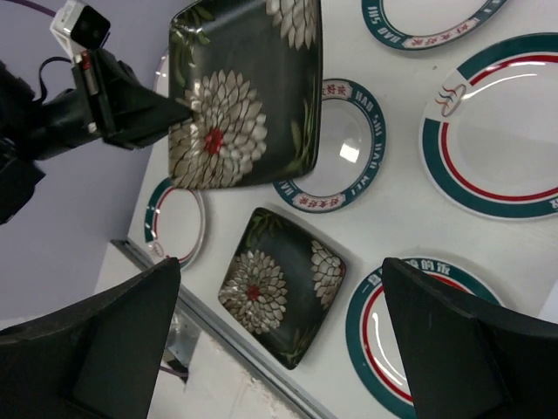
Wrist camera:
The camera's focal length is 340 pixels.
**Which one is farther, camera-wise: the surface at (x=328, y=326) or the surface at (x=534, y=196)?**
the surface at (x=328, y=326)

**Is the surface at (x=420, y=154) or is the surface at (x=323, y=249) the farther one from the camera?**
the surface at (x=323, y=249)

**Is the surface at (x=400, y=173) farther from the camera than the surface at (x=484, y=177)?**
yes

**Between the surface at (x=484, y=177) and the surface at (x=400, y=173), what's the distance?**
9.8 cm

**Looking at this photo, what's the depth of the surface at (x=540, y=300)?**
35.4 cm

